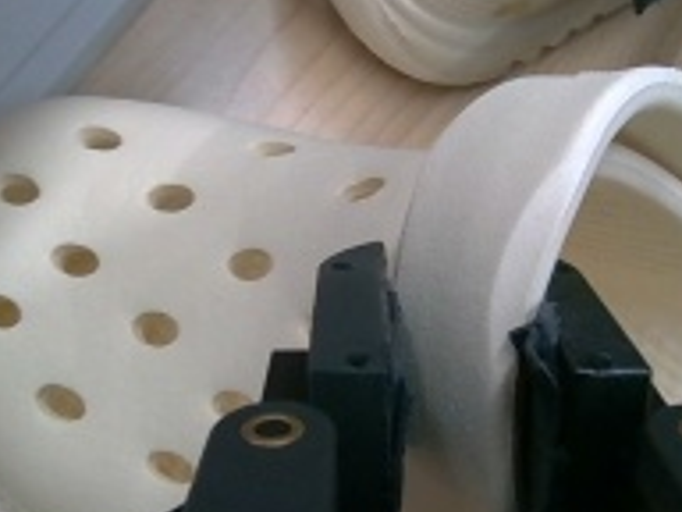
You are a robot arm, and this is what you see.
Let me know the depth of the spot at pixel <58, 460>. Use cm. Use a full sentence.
Measured from the camera, the spot at pixel <58, 460> is 15.0 cm away.
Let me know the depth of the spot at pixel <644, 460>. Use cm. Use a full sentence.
Measured from the camera, the spot at pixel <644, 460> is 7.0 cm away.
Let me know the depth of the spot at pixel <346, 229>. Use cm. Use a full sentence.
Measured from the camera, the spot at pixel <346, 229> is 14.5 cm away.
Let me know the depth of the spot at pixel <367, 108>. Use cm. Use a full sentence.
Measured from the camera, the spot at pixel <367, 108> is 25.6 cm away.
